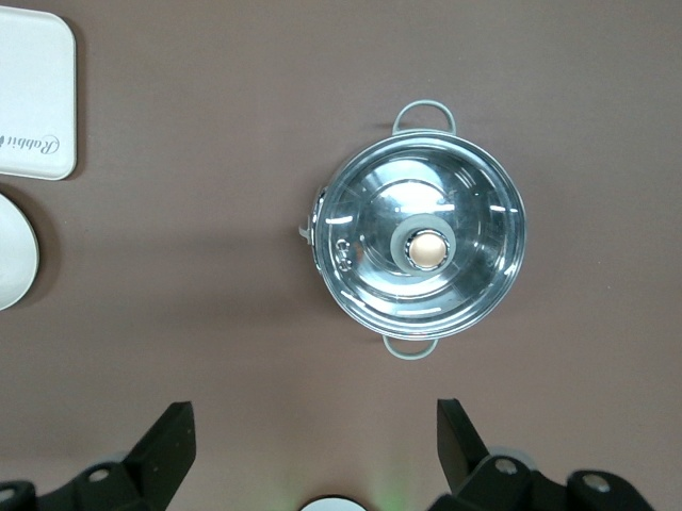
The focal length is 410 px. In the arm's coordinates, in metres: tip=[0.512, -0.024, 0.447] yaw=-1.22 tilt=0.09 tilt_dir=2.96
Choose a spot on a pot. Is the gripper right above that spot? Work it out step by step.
Pot: at (416, 231)
Where the gripper would land: (344, 250)
Gap right in the picture ≈ 0.077 m
Gap up in the picture ≈ 0.034 m
Picture right, in the arm's axes = (cos(yaw), sin(yaw)) = (cos(-1.22), sin(-1.22)) = (0.344, -0.939)
Picture up, in the arm's axes = (-sin(yaw), cos(yaw)) = (0.939, 0.344)
Move = gap right × picture right + gap up × picture up = 0.077 × (0.344, -0.939) + 0.034 × (0.939, 0.344) = (0.058, -0.061) m
Target = tip + move = (0.512, -0.024) + (0.058, -0.061) = (0.570, -0.085) m
Length of the move = √(0.058² + (-0.061)²) = 0.084 m
Lined up (within 0.02 m)? 0.084 ≥ 0.02, so no
